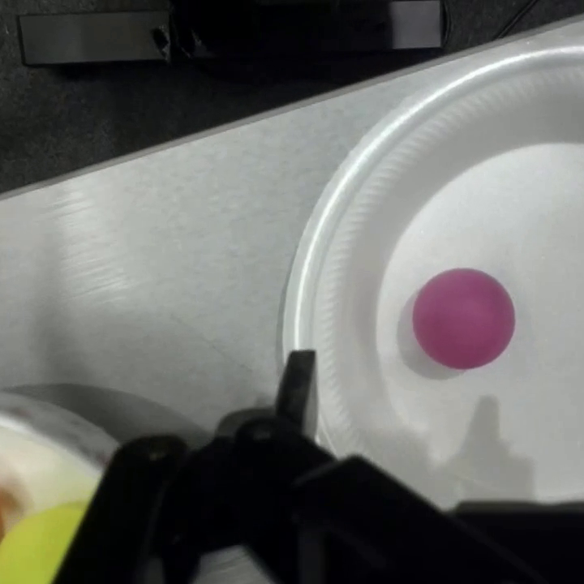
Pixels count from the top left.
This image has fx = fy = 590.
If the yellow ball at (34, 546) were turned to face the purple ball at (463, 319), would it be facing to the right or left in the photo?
Right
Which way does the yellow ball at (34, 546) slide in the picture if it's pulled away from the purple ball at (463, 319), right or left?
Left
